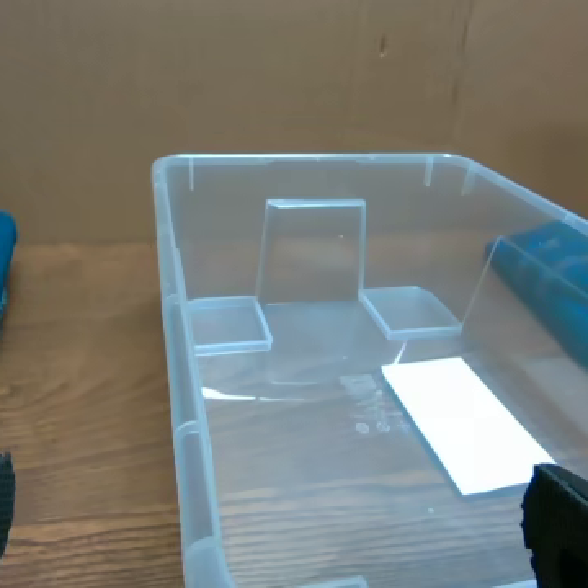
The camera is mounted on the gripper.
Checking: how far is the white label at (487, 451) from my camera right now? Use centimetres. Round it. The camera is 34 cm from the white label at (487, 451).
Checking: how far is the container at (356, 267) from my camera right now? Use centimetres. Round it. The camera is 49 cm from the container at (356, 267).
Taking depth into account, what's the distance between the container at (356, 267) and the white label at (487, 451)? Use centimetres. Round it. Best guess: 20 cm.
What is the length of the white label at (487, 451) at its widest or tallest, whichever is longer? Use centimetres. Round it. around 12 cm
